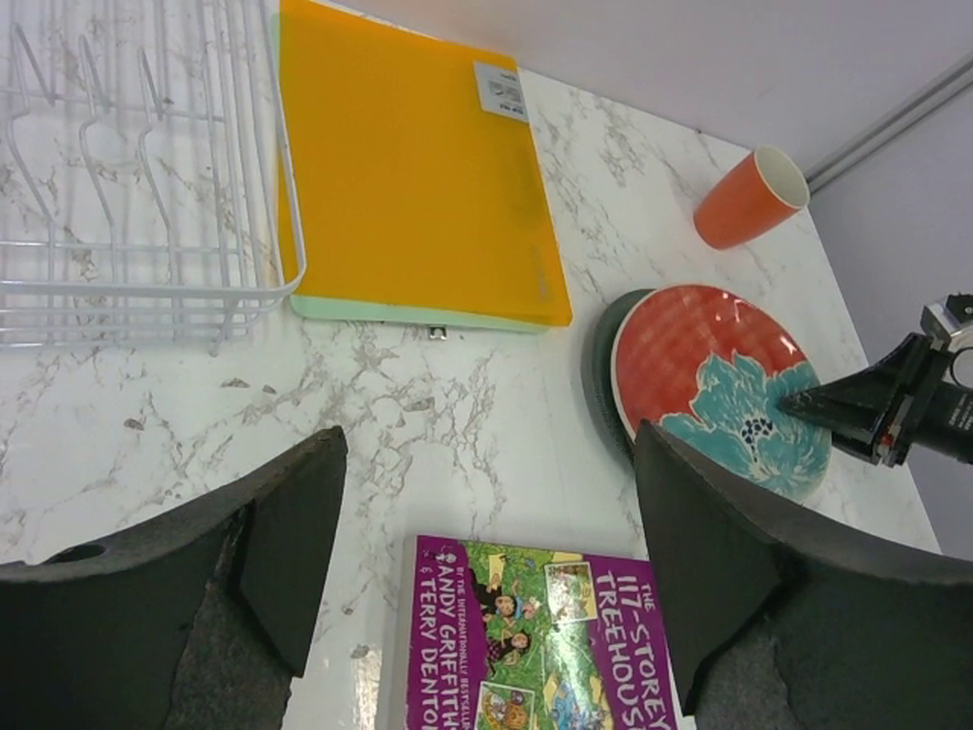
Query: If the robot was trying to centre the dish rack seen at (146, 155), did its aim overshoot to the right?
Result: yes
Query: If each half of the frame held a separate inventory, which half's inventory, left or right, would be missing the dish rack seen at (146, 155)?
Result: right
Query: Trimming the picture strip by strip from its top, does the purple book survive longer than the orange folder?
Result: yes
